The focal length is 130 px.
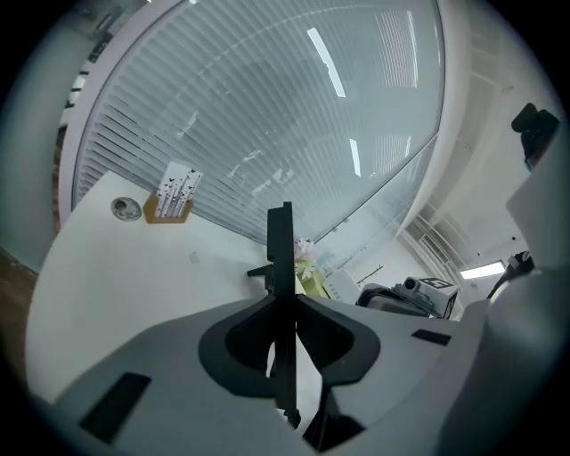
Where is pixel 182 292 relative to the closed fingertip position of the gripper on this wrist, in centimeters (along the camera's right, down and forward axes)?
(-19.6, 6.5, 9.0)

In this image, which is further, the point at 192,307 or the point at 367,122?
the point at 367,122

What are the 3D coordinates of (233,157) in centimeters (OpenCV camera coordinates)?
(-13.9, -19.7, 33.4)

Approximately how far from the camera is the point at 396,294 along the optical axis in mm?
162

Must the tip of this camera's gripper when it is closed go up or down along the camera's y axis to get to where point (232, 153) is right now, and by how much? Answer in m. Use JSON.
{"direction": "up", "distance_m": 0.257}

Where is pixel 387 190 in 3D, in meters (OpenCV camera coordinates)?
(0.779, -0.290, 0.847)

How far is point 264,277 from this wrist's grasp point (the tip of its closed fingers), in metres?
0.375

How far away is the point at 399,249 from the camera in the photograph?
292.2 cm

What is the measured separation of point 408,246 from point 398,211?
2.363 metres

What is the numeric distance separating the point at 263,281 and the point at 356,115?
26.84 inches

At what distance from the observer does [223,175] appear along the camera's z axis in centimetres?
36.0

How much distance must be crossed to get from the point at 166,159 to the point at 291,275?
1.297ft

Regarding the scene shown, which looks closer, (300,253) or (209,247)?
(209,247)

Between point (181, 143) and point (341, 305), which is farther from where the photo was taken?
point (181, 143)

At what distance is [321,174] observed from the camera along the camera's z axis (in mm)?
512

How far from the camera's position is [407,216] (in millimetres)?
2028

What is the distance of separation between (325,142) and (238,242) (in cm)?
47.6

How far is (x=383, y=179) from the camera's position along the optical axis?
2.386 feet

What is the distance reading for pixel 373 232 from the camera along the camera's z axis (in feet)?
4.741

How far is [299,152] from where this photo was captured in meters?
0.408

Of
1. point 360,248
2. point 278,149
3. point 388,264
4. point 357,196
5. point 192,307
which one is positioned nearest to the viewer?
point 192,307

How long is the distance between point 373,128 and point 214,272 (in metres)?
0.773

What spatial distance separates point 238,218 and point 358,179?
0.618 metres

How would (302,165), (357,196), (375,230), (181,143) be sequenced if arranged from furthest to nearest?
(375,230) → (357,196) → (302,165) → (181,143)

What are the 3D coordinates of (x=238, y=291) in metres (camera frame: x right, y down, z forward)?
(-0.118, 0.163, 0.318)

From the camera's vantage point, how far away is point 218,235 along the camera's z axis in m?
0.407

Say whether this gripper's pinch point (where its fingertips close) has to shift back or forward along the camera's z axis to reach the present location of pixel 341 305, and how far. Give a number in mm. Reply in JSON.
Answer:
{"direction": "back", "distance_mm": 32}
